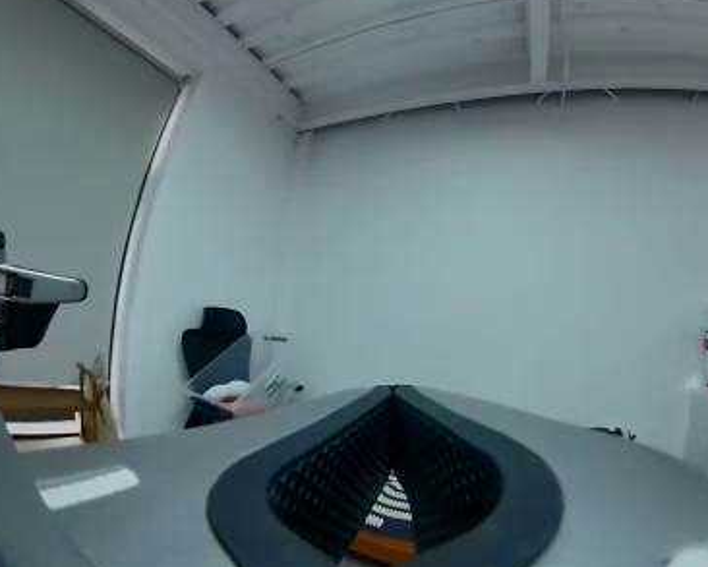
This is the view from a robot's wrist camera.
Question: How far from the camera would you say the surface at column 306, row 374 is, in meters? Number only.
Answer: 2.06

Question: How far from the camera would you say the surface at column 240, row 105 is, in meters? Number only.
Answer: 1.83

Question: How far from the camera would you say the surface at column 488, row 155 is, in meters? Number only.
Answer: 1.64

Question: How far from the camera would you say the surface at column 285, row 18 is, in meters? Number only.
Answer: 1.39

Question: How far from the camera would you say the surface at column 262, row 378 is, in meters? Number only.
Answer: 1.52

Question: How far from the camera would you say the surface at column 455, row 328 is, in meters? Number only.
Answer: 1.63

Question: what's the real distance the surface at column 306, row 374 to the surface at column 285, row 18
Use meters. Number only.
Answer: 2.37

